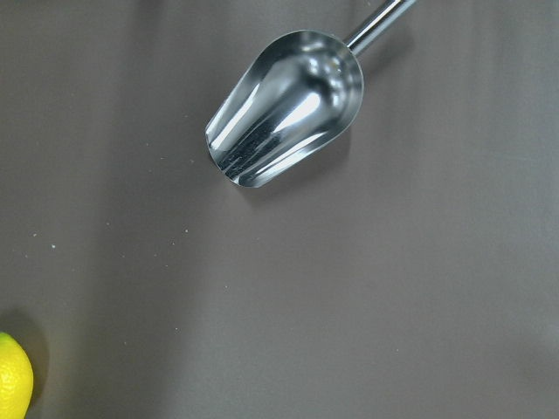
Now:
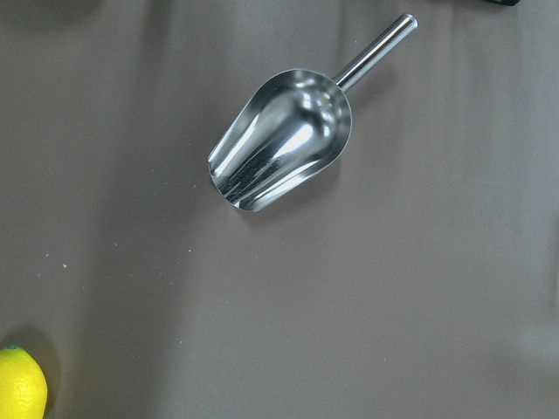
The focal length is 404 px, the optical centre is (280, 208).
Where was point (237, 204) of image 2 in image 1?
[236, 180]
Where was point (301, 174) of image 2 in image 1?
[307, 147]
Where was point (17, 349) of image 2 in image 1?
[2, 334]
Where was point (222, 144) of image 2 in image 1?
[220, 114]
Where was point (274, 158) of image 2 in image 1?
[277, 130]
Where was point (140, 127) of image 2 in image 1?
[133, 98]
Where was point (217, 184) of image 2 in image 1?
[215, 159]
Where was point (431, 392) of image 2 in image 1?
[448, 387]
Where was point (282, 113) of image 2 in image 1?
[286, 80]
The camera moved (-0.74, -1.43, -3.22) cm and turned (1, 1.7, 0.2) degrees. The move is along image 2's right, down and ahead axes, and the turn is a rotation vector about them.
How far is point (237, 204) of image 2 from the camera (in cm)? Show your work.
Match in image 1: (236, 180)
Lens distortion: small
Corrected for the turn = (236, 180) rotated by (-1, -1.7, -0.2) degrees = (224, 187)
Parallax in y = 187 - 204 = -17 px
Pixels from centre = 187 - 208 = -21 px
Depth = (focal length · move down - pixels from centre · move ahead) / parallax = (404 · (-1.43) - (-21) · (-3.22)) / (-17) = (-577.72 - 67.62) / (-17) = -645.34 / (-17) = 38.0 cm
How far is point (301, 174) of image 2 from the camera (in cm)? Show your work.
Match in image 1: (307, 147)
Lens distortion: small
Corrected for the turn = (307, 147) rotated by (-1, -1.7, -0.2) degrees = (295, 154)
Parallax in y = 154 - 174 = -20 px
Pixels from centre = 154 - 208 = -54 px
Depth = (focal length · move down - pixels from centre · move ahead) / parallax = (404 · (-1.43) - (-54) · (-3.22)) / (-20) = (-577.72 - 173.88) / (-20) = -751.6 / (-20) = 37.6 cm
